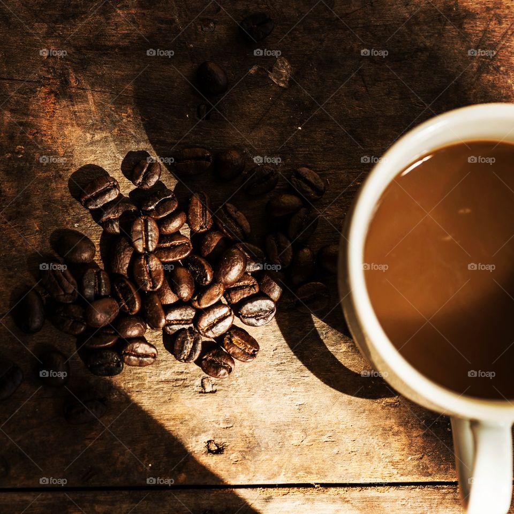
- From the viewpoint of this shot, is the single coffee bean at [239, 344] under 30 centimetres away? Answer in JSON.
- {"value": true}
- What distance is the dark coffee bean at [29, 311] from the camera at, in centimetres? Answer in JSON.
- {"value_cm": 19.1}
- Check whether the distance from the camera to the spot at [0, 189] is below 36 centimetres. Answer in JSON.
- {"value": true}
